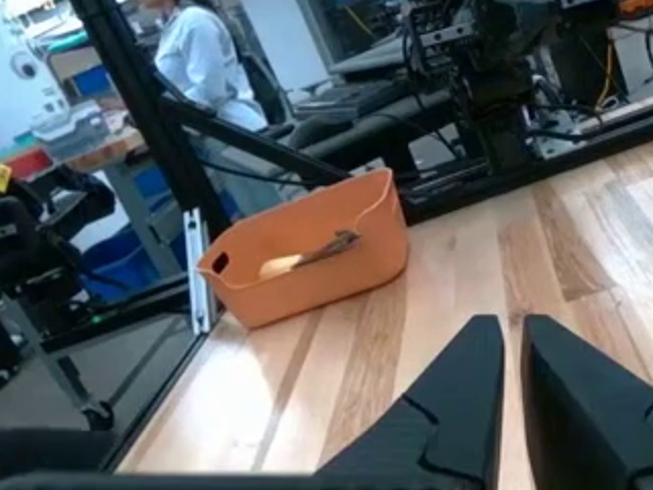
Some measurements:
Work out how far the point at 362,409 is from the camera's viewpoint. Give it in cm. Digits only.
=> 46.3
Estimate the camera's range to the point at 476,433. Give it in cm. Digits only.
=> 6.4
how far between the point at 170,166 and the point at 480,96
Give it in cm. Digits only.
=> 35.7
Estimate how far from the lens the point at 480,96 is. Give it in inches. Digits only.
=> 27.4
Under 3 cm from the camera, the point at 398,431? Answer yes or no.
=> No
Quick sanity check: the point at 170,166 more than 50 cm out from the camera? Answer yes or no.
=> Yes
